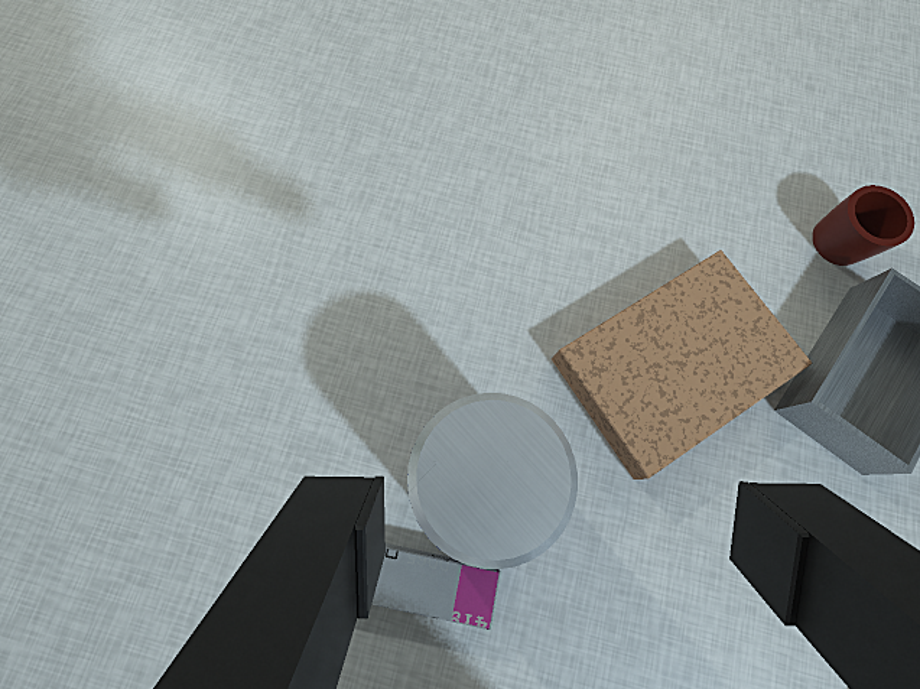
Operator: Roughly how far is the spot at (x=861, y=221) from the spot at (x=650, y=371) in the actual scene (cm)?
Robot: 21.1 cm.
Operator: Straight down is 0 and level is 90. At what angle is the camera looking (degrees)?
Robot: 16°.
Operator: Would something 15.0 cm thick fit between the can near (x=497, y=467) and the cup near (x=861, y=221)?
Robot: Yes.
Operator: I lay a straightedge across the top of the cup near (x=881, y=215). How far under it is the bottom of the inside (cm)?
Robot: 3.0 cm.
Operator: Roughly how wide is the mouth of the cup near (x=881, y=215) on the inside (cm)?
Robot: 3.6 cm.
